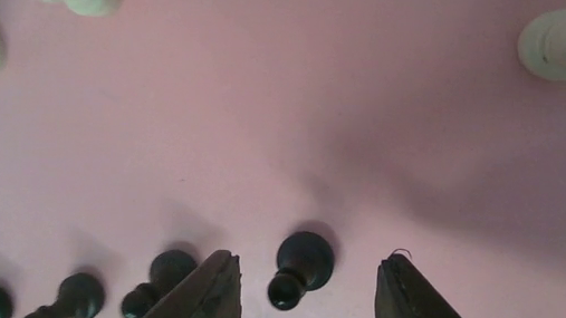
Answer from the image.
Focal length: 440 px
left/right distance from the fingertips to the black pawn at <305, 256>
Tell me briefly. For the black pawn at <305, 256>: 0.2 cm to the left.
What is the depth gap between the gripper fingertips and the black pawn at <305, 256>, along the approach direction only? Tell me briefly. I'd say 1.4 cm.
